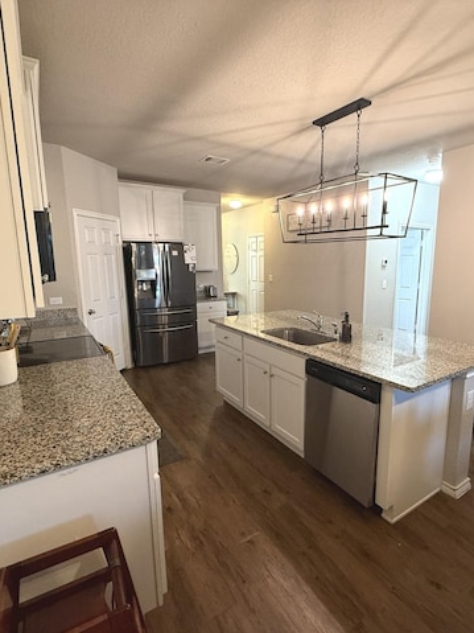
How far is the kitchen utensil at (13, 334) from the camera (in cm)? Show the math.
Endpoints: (16, 322), (10, 348)
True size: about 13.8 cm
Apparent size = sqrt((16 - 10)^2 + (348 - 322)^2) = 27 px
Focal length: about 330 px
Depth = focal length * true size / apparent size = 330 * 13.8 / 27 = 168.7 cm
